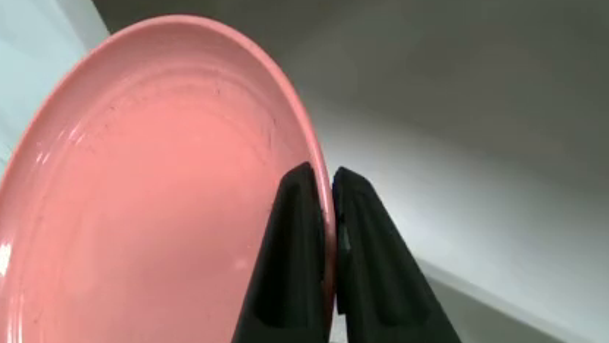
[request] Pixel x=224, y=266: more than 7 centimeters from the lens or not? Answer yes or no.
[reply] yes
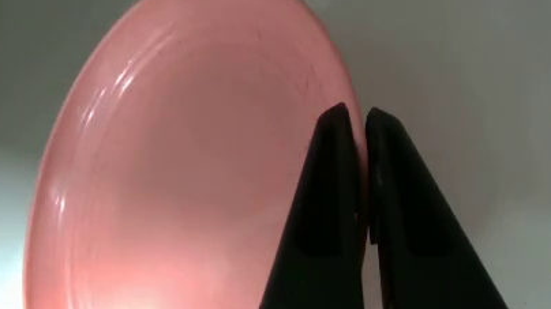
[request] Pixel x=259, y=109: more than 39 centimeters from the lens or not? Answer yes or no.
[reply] no
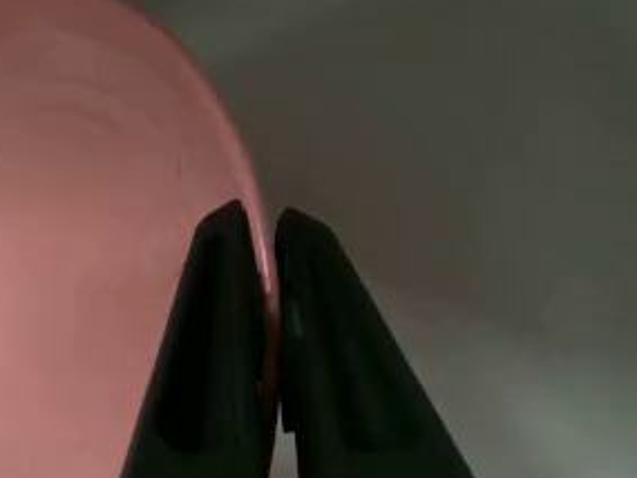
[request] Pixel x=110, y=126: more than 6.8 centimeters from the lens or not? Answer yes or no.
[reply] yes
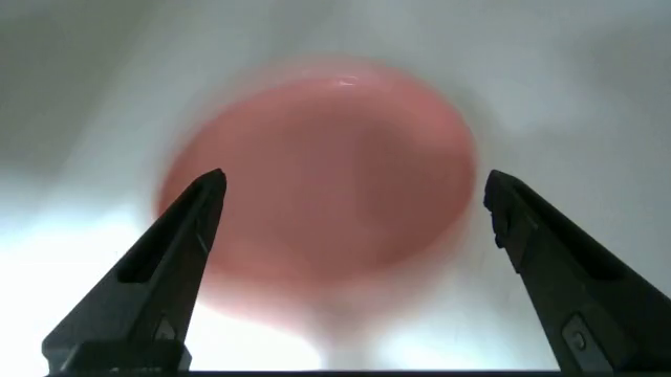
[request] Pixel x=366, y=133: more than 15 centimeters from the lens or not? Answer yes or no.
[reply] yes
